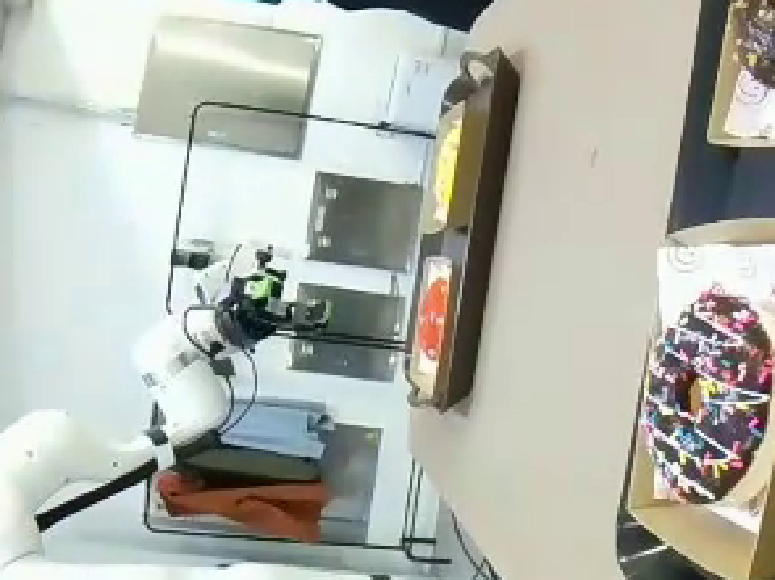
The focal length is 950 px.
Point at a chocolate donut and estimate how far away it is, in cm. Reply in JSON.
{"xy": [713, 358], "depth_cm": 39.9}
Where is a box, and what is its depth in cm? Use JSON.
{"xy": [742, 555], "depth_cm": 37.4}
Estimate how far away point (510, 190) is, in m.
0.892
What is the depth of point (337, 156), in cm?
416.3
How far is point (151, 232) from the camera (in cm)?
404.1
